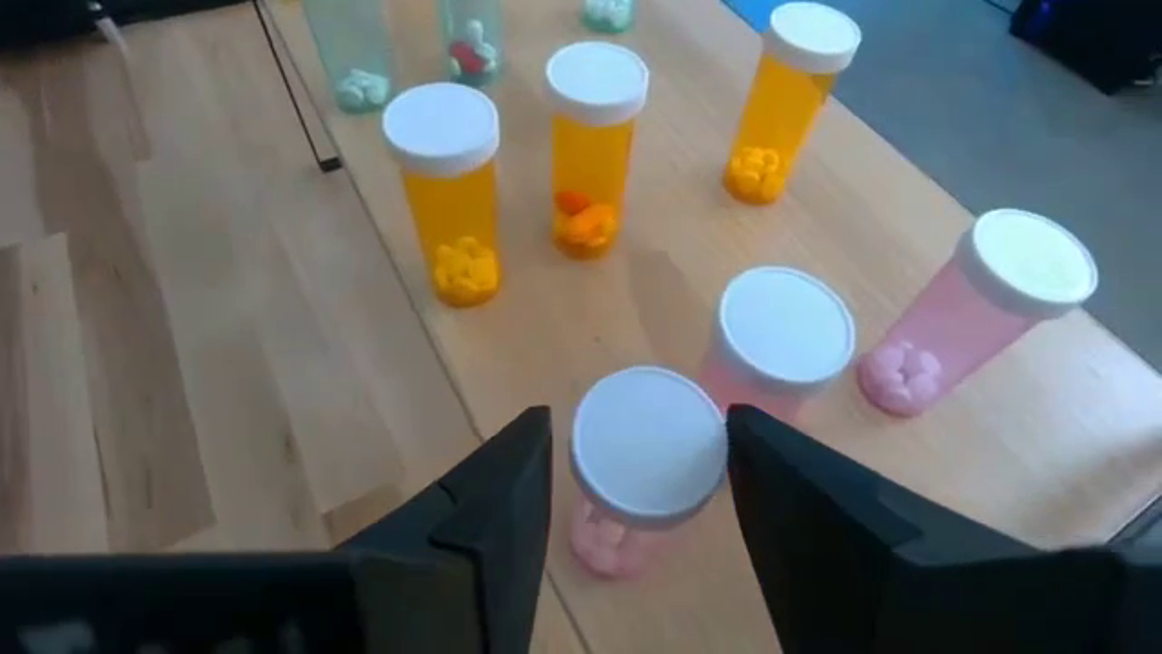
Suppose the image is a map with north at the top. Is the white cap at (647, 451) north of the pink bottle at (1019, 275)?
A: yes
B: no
B

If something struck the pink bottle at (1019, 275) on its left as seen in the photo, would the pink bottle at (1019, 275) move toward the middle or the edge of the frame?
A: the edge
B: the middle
A

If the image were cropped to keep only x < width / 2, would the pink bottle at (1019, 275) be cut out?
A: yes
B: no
A

